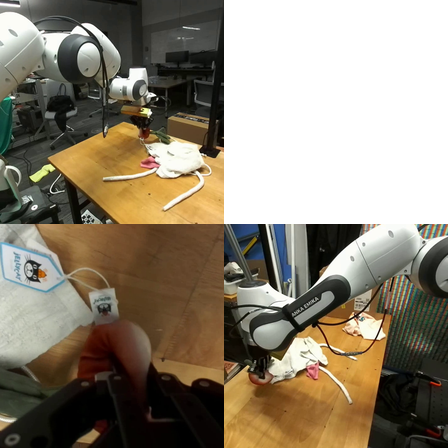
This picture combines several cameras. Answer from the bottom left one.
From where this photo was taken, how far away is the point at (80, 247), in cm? About 19.4 cm from the camera.
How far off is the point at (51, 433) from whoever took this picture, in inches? Estimated at 3.5 in.
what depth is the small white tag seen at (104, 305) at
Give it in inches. It's about 6.8 in away.
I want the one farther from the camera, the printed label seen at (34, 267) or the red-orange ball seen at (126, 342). I'd go with the printed label.
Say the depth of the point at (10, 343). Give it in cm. Looks like 21.8 cm.
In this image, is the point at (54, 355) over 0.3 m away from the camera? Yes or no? no
